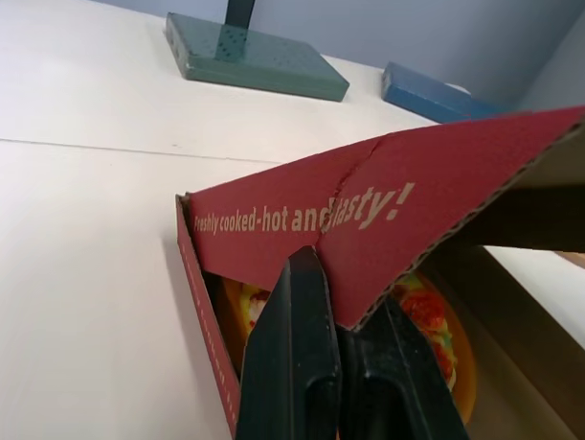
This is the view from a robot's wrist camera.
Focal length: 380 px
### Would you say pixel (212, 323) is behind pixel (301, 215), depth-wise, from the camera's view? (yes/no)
Yes

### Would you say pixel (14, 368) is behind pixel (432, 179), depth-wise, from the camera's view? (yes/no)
Yes

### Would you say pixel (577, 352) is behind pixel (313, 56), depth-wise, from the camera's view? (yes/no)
No

